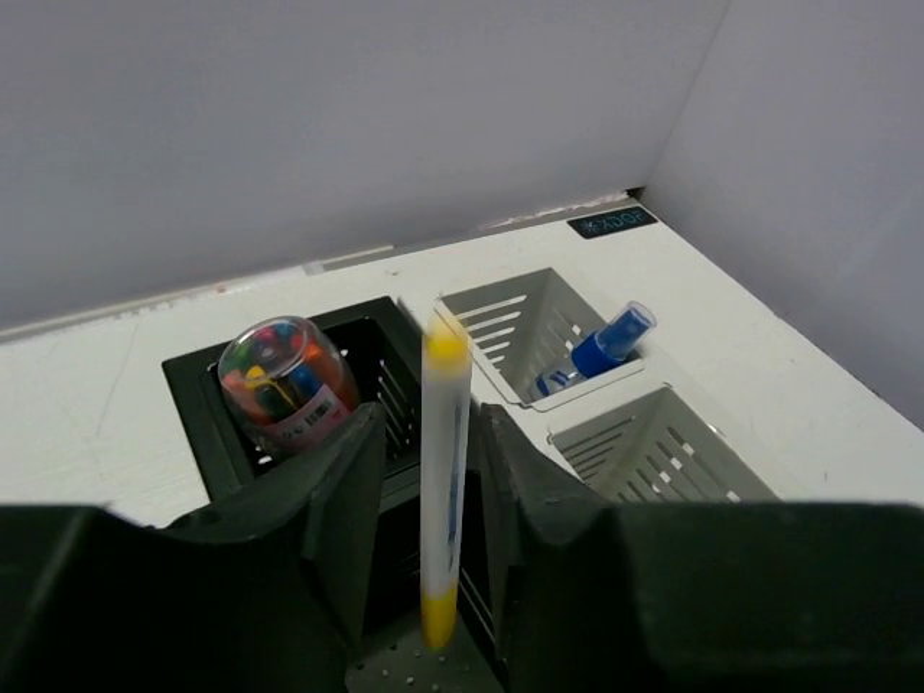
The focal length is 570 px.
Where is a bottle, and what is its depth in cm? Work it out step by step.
Position in the image: (608, 347)
Edge pixels: (580, 342), (603, 371)
Apparent size = sqrt((603 - 580)^2 + (371 - 342)^2) = 37 px
True size ≈ 1.8 cm
Depth = focal length * true size / apparent size = 570 * 1.8 / 37 = 27.7 cm
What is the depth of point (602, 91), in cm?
54.9
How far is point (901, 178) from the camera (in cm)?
46.6
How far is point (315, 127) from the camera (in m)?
0.43
